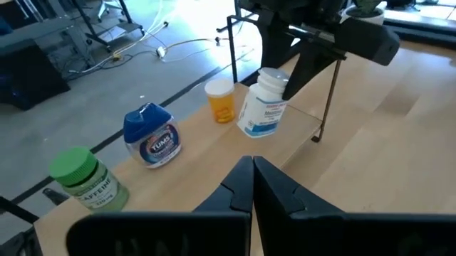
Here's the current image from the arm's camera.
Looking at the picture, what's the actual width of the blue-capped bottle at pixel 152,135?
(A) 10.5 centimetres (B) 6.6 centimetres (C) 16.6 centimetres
B
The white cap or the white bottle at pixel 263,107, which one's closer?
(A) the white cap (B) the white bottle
B
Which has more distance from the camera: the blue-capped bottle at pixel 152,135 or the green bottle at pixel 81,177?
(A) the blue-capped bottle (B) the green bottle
A
